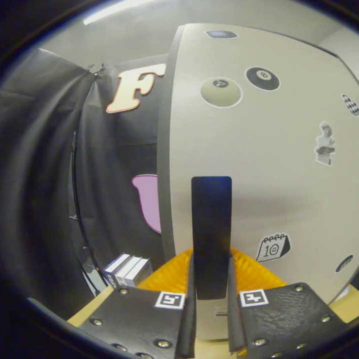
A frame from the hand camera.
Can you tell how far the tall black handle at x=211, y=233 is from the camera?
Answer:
about 11.7 cm
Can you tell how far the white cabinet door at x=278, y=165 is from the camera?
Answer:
about 13.9 cm
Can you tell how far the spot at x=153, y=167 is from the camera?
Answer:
about 63.5 cm
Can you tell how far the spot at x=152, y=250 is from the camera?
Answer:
about 64.7 cm
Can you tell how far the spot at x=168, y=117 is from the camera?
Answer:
about 15.6 cm
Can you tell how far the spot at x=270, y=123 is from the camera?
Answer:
about 13.8 cm
